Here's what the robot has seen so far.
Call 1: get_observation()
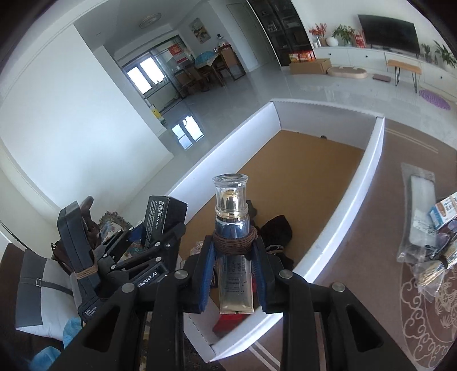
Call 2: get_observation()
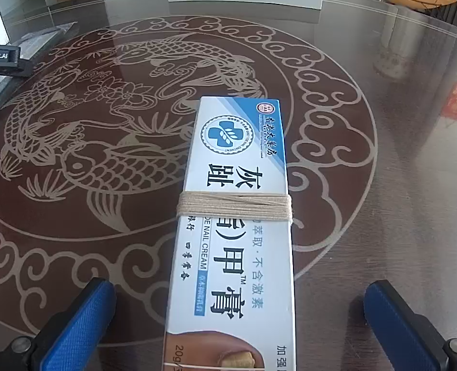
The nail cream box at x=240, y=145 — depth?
Estimated at 0.13 meters.

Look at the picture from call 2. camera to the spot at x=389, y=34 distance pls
It's 0.29 meters away.

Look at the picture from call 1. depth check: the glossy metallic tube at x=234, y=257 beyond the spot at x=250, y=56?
no

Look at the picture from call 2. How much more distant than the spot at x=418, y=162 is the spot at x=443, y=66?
0.09 meters behind.

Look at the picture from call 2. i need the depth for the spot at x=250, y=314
That's 0.08 meters.

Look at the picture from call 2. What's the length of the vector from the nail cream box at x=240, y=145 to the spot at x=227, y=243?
Just about 0.05 meters.

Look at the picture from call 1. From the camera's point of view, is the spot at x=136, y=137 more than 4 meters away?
no

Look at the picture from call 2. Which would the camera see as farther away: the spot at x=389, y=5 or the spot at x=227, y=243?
The spot at x=389, y=5, I'd say.

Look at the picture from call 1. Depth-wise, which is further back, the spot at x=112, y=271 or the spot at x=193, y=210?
The more distant is the spot at x=193, y=210.

